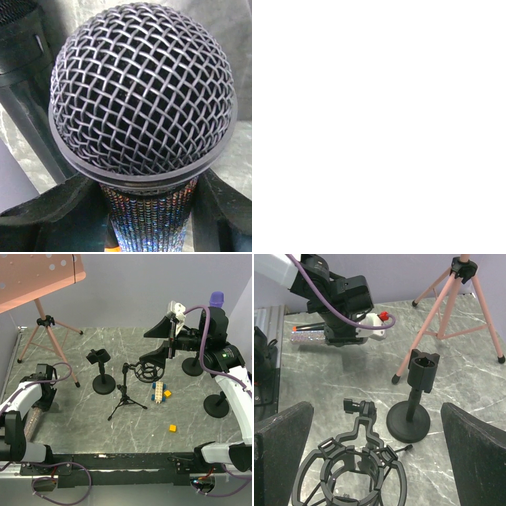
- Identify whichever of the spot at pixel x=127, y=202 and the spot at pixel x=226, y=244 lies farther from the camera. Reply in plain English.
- The spot at pixel x=127, y=202.
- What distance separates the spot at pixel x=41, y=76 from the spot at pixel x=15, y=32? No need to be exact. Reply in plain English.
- It's about 1 in.
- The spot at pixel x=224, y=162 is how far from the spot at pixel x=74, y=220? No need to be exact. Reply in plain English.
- About 5 in, straight-line.
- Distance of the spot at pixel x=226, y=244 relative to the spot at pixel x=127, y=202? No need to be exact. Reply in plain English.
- My estimate is 2 in.
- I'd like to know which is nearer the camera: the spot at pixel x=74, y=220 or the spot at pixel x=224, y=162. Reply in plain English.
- The closer one is the spot at pixel x=74, y=220.
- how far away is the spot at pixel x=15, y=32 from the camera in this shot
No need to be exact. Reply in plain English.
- Estimated at 6 in.
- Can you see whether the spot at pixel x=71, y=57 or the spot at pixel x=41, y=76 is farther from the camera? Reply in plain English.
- The spot at pixel x=41, y=76 is the more distant one.
